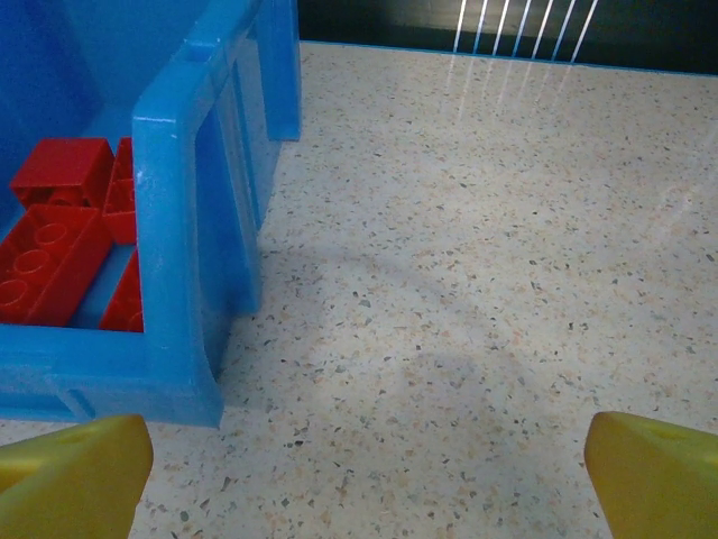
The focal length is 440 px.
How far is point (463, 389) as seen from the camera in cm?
17.8

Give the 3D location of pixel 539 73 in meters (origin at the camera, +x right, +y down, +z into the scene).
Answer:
(0.150, -0.168, 0.366)

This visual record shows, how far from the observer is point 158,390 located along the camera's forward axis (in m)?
0.12

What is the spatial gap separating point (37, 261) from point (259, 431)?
0.385 feet

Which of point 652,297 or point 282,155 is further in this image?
point 282,155

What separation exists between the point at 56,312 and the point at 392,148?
8.07 inches

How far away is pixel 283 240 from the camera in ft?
0.75

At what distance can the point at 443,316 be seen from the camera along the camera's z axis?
201 mm

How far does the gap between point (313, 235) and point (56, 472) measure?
0.567 ft

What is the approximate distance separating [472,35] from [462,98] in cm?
10.7

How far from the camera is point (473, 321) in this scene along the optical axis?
20.0cm

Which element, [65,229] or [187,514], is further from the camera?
[65,229]

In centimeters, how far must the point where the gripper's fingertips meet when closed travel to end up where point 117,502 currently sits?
4.9

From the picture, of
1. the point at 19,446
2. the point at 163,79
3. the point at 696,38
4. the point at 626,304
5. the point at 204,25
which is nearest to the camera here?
the point at 19,446

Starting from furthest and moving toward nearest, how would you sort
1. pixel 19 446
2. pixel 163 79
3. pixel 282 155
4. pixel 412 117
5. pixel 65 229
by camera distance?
pixel 412 117 → pixel 282 155 → pixel 65 229 → pixel 163 79 → pixel 19 446

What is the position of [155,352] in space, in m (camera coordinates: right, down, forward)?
(-0.055, 0.021, 0.117)

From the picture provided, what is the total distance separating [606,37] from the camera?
385 millimetres

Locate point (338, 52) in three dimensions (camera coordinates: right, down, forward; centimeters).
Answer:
(-1.9, -19.0, 37.5)

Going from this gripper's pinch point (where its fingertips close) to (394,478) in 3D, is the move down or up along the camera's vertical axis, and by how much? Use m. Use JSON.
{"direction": "down", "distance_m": 0.038}

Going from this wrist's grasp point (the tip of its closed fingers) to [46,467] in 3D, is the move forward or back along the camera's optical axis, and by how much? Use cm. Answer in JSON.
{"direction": "back", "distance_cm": 2.5}

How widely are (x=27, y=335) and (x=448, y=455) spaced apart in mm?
141

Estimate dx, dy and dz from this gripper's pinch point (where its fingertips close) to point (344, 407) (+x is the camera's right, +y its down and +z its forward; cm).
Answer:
(-0.7, 1.7, 7.8)

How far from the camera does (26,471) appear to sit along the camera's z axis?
0.07 meters

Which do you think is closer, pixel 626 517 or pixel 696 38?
pixel 626 517

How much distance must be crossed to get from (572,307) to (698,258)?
87 mm

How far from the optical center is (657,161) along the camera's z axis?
0.29 meters

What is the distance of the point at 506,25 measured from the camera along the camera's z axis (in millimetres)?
386
